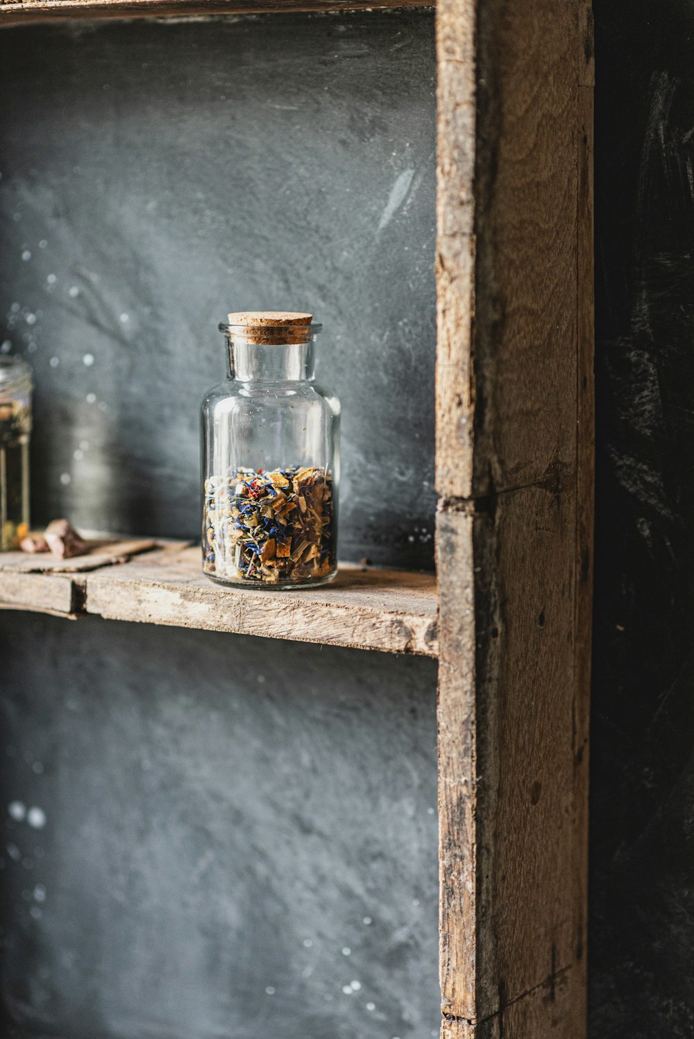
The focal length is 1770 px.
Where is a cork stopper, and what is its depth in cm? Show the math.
Location: (270, 327)
Opposite edges: (230, 325), (309, 329)
Size in pixels = √((309 - 230)² + (329 - 325)²) = 79 px
Actual size ≈ 4.3 cm
Distance = focal length × actual size / size in pixels = 1770 × 4.3 / 79 = 96.3 cm
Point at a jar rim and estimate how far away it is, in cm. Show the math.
Location: (271, 333)
Opposite edges: (219, 331), (321, 331)
Size in pixels = 321 - 219 = 102 px
Actual size ≈ 5.5 cm
Distance = focal length × actual size / size in pixels = 1770 × 5.5 / 102 = 95.4 cm
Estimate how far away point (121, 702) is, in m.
1.153
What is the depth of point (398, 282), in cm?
101.3
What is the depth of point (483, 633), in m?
0.846
